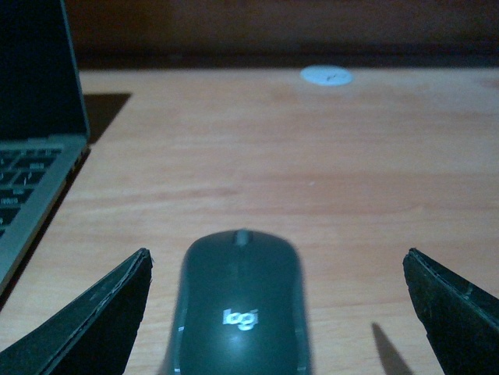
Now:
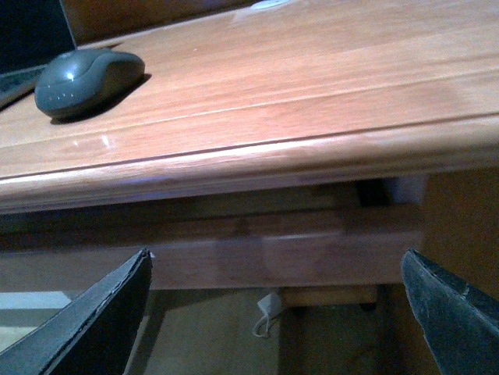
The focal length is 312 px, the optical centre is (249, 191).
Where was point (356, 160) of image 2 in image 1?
out of view
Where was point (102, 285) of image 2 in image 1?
on the gripper
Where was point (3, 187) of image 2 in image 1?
out of view
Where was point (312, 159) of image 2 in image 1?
out of view
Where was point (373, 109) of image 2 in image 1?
out of view
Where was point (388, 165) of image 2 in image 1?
out of view
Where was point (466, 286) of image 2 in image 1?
on the gripper
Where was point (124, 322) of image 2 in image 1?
on the gripper
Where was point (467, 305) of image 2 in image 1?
on the gripper
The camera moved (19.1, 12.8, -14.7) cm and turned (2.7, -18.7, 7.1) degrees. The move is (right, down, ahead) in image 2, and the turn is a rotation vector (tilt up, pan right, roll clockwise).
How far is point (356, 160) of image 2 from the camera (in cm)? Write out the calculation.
Same point in image 1: out of view, so can't triangulate
Depth by eye ≈ 13.8 cm
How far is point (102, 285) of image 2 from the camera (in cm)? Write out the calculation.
Same point in image 1: it moves with the camera, so can't triangulate
Depth by eye ≈ 7.9 cm
